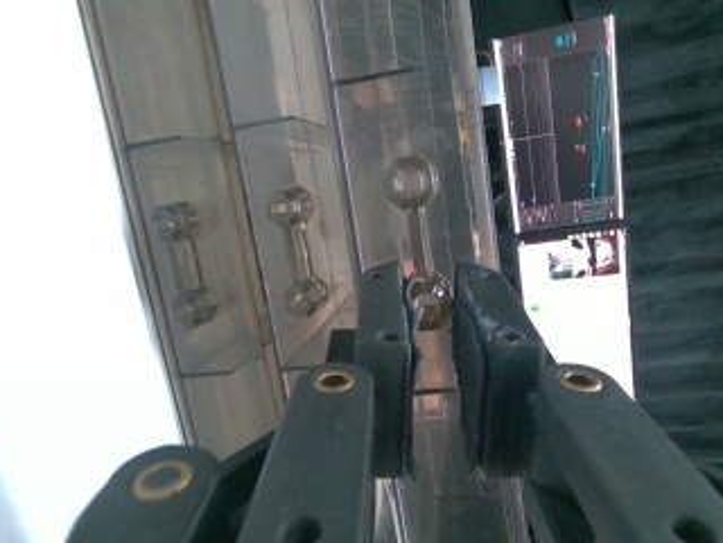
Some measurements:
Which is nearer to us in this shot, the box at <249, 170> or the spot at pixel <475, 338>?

The spot at pixel <475, 338>.

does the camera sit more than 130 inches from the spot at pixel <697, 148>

No.

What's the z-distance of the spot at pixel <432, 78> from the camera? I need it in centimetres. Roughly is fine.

10 centimetres.

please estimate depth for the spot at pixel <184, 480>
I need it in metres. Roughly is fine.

0.05 metres.

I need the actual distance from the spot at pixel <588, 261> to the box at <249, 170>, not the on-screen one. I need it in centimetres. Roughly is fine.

158 centimetres.

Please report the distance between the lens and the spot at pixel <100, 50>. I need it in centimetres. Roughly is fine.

14 centimetres.

